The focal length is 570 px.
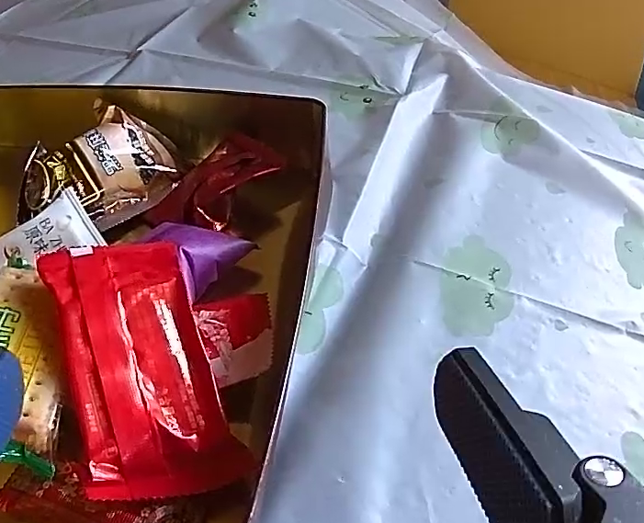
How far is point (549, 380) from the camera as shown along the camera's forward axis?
25.8 centimetres

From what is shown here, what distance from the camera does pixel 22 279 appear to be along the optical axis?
0.748 ft

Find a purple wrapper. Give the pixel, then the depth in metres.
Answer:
(196, 255), 0.248 metres

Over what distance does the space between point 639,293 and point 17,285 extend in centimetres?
33.7

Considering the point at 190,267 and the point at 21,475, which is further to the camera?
the point at 190,267

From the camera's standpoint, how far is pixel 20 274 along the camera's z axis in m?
0.231

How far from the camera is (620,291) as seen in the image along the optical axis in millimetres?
303

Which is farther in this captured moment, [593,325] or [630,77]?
[630,77]

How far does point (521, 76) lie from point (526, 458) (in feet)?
2.896

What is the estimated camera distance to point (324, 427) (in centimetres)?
23.6

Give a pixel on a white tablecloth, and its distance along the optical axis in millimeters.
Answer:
(600,288), 304 millimeters

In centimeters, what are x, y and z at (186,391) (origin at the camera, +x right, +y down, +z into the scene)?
(-4.9, 4.9, 20.2)

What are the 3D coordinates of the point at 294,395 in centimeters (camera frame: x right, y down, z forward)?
(-1.1, 6.1, 25.0)

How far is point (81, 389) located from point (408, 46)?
430 millimetres

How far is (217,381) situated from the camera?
21.9cm

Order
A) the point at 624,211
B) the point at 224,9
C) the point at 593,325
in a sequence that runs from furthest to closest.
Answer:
the point at 224,9
the point at 624,211
the point at 593,325

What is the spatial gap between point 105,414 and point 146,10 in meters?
0.467

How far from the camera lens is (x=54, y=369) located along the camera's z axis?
199mm

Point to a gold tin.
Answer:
[306, 196]

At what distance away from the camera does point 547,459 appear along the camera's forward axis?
0.081m
